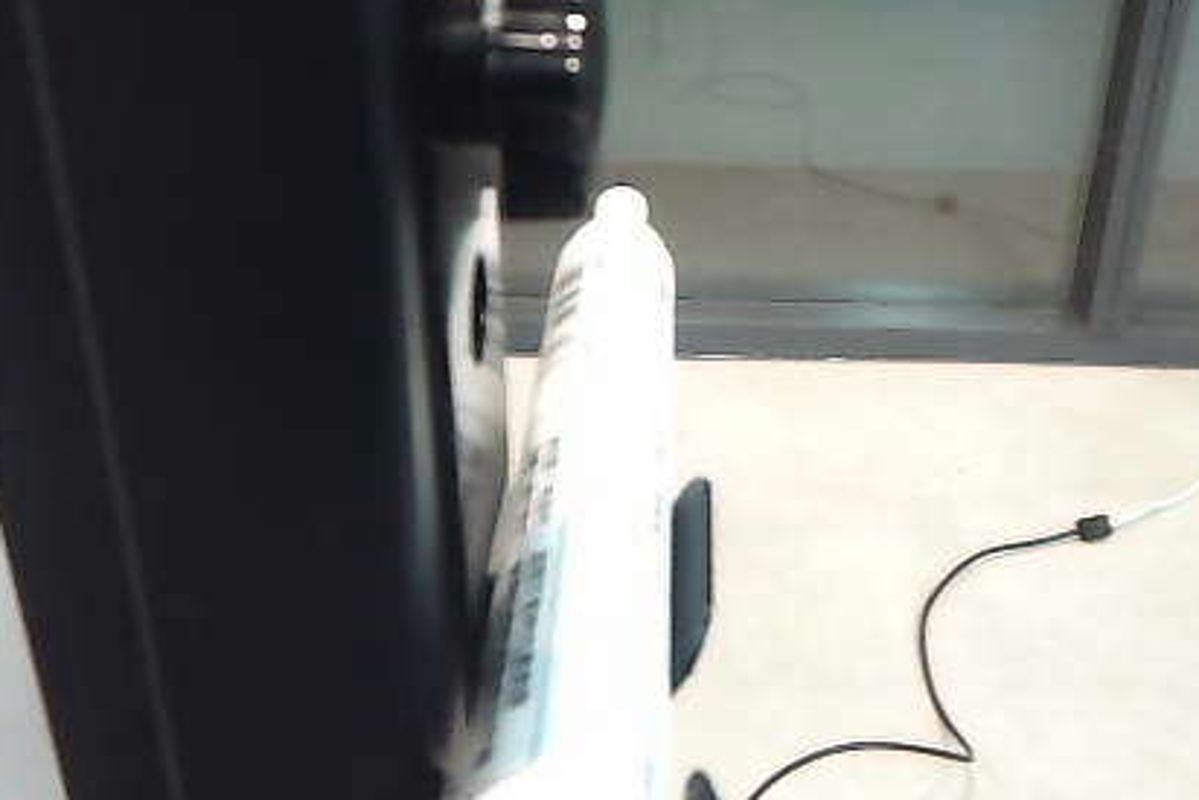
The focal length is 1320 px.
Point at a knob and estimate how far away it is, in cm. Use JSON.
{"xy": [513, 27], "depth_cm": 8.5}
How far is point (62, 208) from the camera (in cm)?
8.4
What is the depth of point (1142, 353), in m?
1.77
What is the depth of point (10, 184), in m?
0.09
